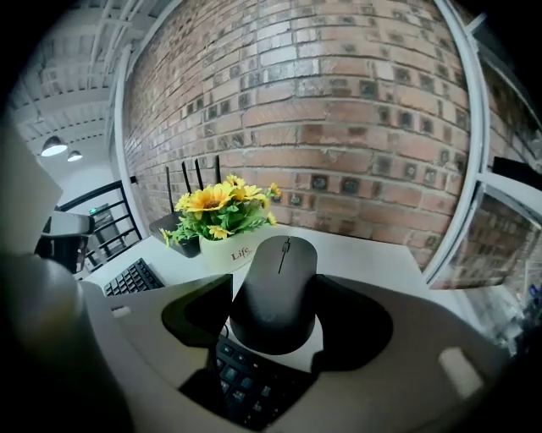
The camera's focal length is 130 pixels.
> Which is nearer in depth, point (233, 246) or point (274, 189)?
point (233, 246)
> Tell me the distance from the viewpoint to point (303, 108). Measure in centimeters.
26.1
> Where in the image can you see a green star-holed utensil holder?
no green star-holed utensil holder in this image
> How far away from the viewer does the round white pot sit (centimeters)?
22.7
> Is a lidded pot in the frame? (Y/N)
N
